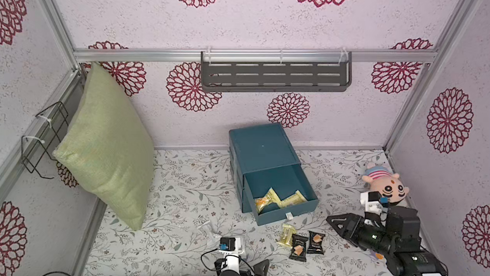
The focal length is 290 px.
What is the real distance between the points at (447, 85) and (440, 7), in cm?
23.4
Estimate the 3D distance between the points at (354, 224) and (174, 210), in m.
0.620
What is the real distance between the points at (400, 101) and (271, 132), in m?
0.552
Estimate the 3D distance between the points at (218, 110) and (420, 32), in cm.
72.5
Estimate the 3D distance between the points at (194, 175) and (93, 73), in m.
0.491
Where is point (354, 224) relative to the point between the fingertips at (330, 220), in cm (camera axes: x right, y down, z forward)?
2.4, -0.5, -10.6
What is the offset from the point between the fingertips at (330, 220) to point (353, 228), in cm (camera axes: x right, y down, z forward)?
2.1, 0.4, -10.8
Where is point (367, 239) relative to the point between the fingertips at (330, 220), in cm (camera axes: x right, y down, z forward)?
5.2, 2.8, -11.5
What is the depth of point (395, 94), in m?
1.102
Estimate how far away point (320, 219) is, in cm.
102.6
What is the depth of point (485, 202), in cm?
80.0
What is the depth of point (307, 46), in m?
0.955
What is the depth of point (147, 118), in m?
1.168
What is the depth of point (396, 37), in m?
0.935
